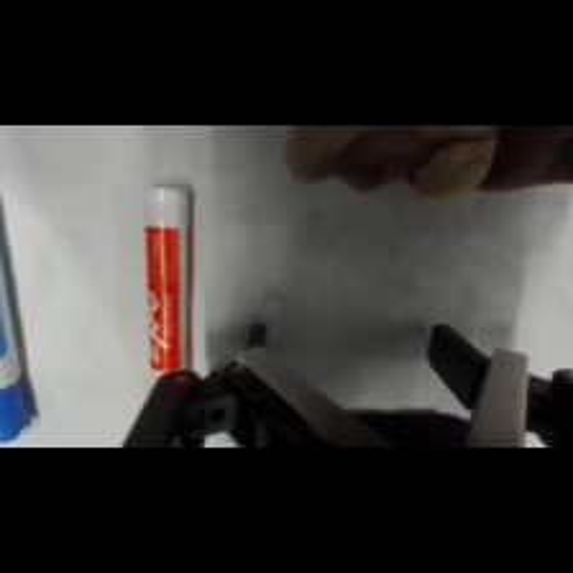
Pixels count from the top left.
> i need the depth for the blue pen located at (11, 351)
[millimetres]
146 millimetres
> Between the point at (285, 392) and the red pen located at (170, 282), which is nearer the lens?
The point at (285, 392)
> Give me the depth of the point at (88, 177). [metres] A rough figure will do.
0.14 metres
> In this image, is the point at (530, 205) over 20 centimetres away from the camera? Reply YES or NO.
NO
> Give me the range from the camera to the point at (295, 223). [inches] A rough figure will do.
6 inches
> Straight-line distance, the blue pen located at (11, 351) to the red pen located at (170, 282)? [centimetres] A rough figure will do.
9 centimetres
